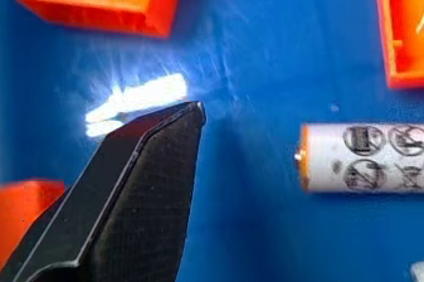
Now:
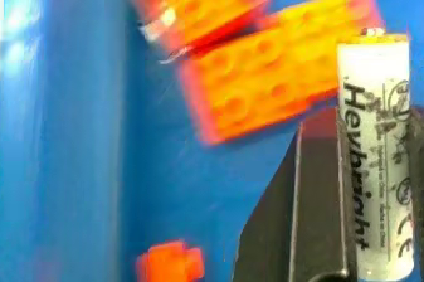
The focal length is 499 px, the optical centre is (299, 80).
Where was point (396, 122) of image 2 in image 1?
moved
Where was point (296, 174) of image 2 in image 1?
on the gripper
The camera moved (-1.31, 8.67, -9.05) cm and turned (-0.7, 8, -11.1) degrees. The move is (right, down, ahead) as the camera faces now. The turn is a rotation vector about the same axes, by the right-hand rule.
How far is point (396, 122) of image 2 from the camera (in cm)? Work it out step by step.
In image 1: it moved, so can't triangulate
Depth by eye ≈ 8.9 cm
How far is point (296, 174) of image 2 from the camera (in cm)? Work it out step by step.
In image 1: it moves with the camera, so can't triangulate
Depth by eye ≈ 7.2 cm
